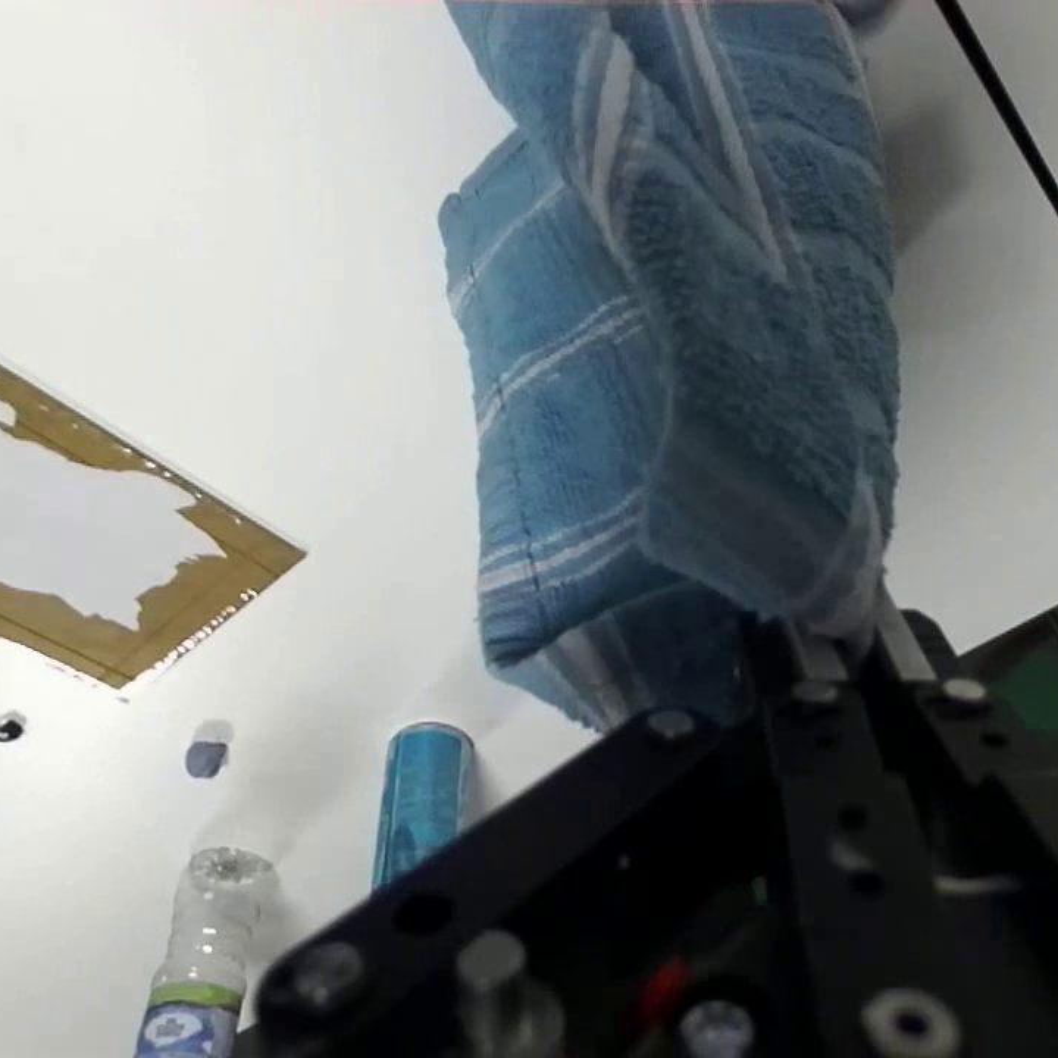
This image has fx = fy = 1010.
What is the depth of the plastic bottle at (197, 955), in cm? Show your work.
Real span ≈ 6.3 cm
Opposite edges: (167, 947), (244, 968)
Apparent span = √((244 - 167)² + (968 - 947)²) = 80 px
Distance = focal length · real span / apparent span = 1010 · 6.3 / 80 = 79.5 cm
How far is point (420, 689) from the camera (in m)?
0.757
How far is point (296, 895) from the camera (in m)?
0.946
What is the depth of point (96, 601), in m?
0.667
